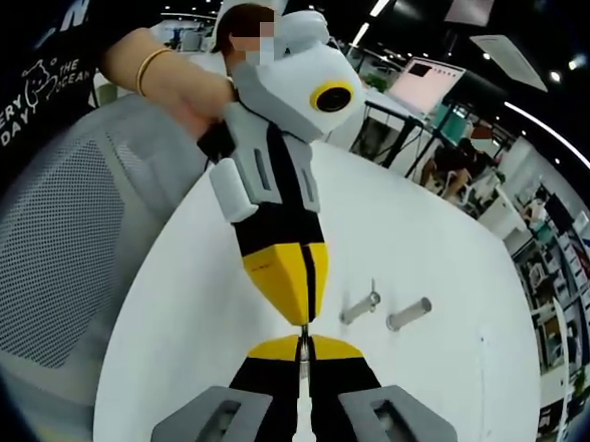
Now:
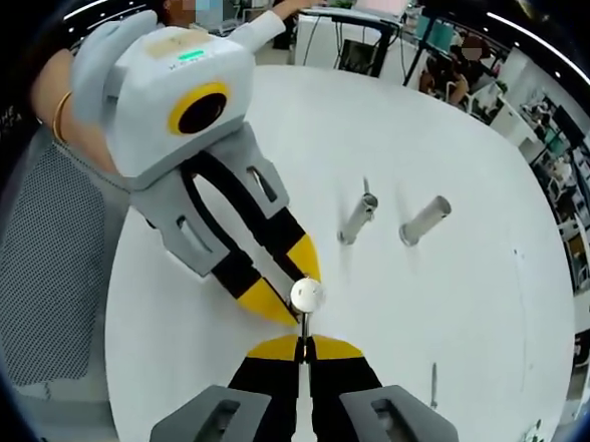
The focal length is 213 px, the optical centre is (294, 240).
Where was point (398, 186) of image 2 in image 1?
[392, 282]
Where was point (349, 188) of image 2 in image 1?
[355, 280]
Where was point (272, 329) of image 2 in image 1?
hidden
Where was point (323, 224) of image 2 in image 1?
[330, 305]
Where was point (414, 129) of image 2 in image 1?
[414, 229]
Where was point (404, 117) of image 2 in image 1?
[407, 217]
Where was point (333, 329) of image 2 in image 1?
hidden
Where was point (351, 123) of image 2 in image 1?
[364, 219]
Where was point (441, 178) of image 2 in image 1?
[427, 277]
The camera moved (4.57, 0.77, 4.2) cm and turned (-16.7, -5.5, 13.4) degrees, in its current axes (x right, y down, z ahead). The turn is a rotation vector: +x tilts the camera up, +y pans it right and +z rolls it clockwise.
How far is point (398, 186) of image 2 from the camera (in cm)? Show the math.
In image 1: (392, 282)
Lens distortion: too large to triangulate
Depth by eye ~ 23.2 cm
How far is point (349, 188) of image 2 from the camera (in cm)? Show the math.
In image 1: (355, 280)
Lens distortion: small
Without the rotation = (355, 280) rotated by (16.7, 5.5, -13.4) degrees = (378, 200)
Shift in x = 378 - 349 = 29 px
Pixels from centre = 378 - 294 = 84 px
Depth = (focal length * move right - pixels from centre * move ahead) / shift = (213 * 4.57 - 84 * 4.2) / 29 = (973.41 - 352.8) / 29 = 620.61 / 29 = 21.4 cm
